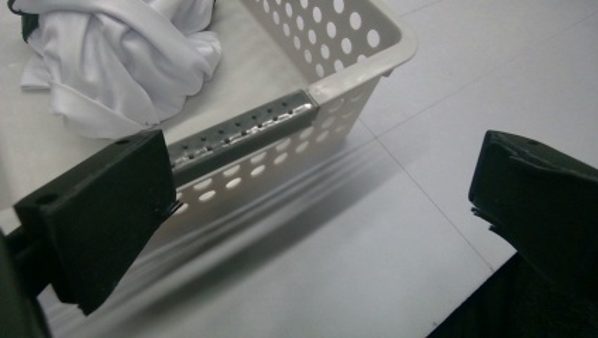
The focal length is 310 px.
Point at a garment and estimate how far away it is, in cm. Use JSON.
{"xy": [120, 57], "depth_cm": 15.9}
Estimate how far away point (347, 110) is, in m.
0.169
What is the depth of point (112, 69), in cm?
15.9
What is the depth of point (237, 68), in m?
0.228
